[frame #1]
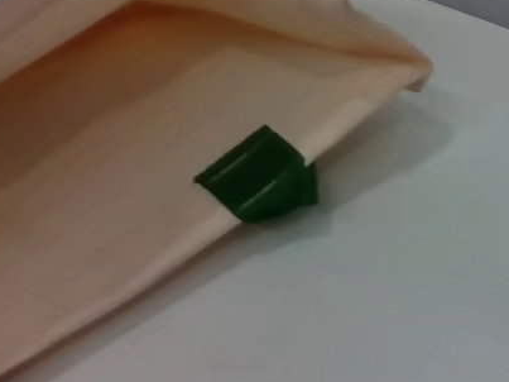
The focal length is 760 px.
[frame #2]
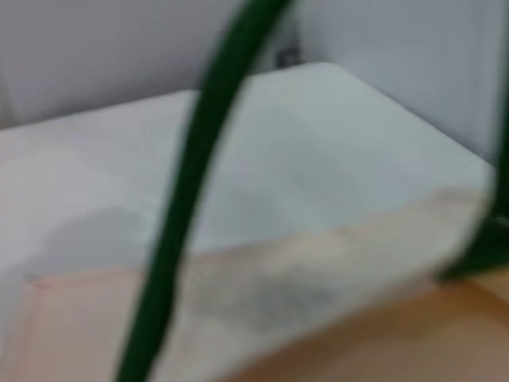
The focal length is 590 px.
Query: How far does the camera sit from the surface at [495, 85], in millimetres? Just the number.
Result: 532
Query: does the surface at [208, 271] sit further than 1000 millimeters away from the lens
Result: No
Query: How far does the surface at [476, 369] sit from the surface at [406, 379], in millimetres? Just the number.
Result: 45
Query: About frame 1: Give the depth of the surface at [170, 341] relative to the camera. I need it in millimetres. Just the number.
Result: 345
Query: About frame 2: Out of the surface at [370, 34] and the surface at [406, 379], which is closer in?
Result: surface at [406, 379]
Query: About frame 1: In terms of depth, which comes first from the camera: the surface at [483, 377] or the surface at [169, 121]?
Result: surface at [483, 377]
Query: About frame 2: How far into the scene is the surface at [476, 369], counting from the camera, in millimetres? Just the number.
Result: 375
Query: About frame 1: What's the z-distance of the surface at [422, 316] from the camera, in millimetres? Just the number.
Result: 327
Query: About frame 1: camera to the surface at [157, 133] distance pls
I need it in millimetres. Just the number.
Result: 430
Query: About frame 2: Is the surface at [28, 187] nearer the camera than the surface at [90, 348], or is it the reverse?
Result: surface at [90, 348]
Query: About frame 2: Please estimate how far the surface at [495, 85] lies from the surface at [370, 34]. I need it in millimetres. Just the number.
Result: 225
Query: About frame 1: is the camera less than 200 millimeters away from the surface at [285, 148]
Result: No
